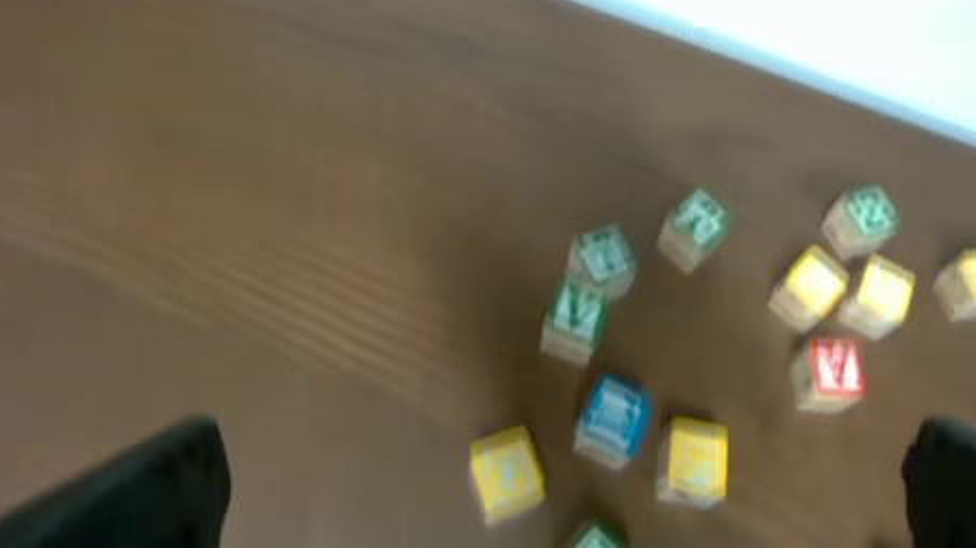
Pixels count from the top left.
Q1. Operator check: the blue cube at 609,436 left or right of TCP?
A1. right

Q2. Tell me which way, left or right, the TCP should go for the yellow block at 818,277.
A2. right

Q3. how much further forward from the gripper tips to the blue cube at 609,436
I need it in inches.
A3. 8.1

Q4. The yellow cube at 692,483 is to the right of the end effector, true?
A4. yes

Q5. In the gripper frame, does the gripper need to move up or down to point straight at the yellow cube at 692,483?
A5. down

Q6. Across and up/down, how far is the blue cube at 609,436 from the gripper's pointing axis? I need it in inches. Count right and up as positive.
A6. (1.0, -7.7)

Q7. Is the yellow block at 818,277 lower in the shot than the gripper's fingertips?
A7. no

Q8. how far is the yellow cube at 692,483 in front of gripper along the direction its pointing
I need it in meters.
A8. 0.190

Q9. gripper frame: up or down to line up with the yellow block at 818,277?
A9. down

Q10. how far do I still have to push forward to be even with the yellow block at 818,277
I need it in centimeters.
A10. 30.1

